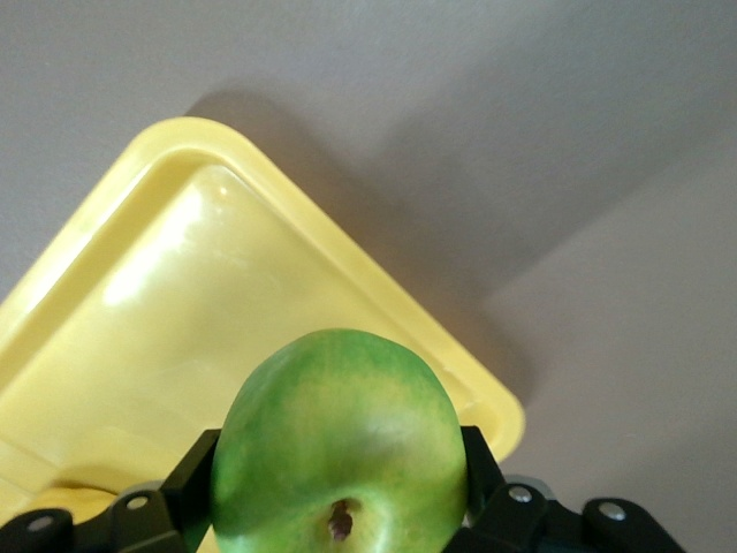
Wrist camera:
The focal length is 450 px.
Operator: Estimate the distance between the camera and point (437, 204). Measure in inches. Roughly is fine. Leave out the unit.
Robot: 9
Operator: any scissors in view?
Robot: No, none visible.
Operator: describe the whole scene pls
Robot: A black gripper at the bottom of the frame has a green apple between its fingers, with the brown stem end visible. Behind it is a shiny yellow tray with rounded corners, and something yellow is partly hidden at the lower left. The tray sits on a plain grey surface with soft shadows to the right.
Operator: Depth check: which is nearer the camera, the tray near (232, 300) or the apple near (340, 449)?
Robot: apple
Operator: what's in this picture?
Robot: A green apple held between black gripper fingers, with a yellow tray on a grey surface behind it.
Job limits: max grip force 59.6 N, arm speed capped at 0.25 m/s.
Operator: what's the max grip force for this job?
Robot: 59.6 N
